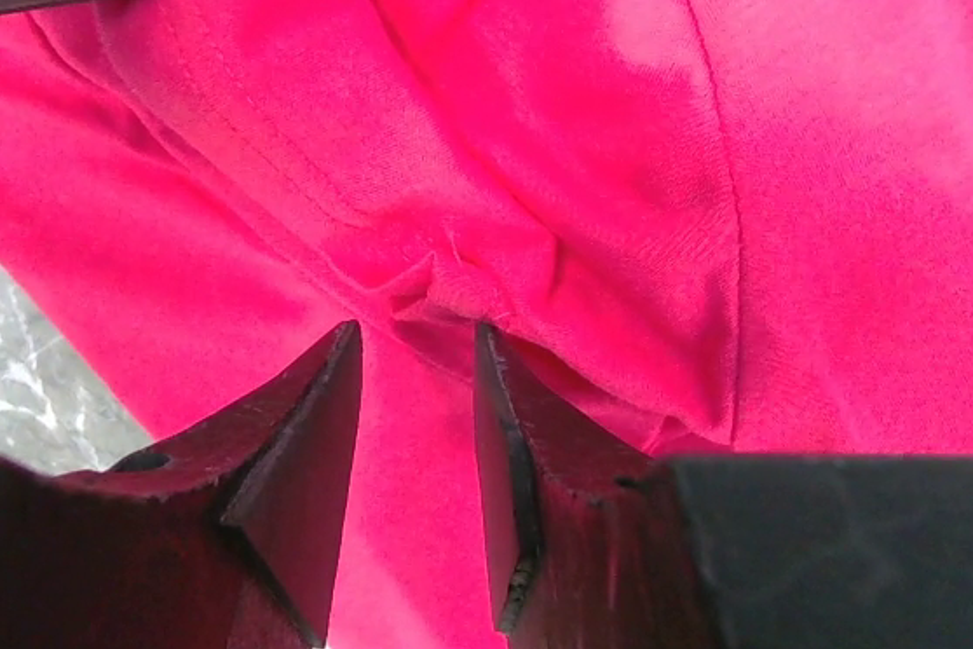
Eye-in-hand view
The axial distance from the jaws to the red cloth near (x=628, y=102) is 2.0 centimetres.
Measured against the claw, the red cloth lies right.
